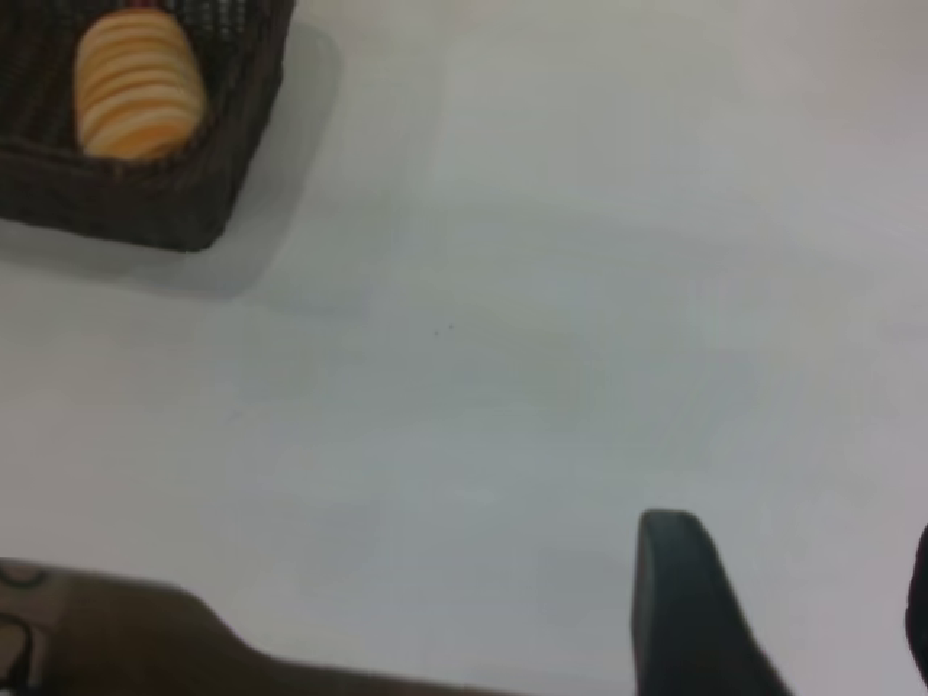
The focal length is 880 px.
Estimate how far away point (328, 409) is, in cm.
45.2
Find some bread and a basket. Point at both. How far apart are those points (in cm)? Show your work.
Bread: at (135, 80), depth ≈ 44.2 cm
Basket: at (160, 203), depth ≈ 41.0 cm
Offset in the image plane ≈ 7.0 cm
Depth offset = 44.2 − 41.0 = 3.2 cm
Total distance = √(offset in the image plane² + depth offset²) = √(7.0² + 3.2²) = 7.7 cm
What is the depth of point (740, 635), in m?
0.094
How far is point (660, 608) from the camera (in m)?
0.098
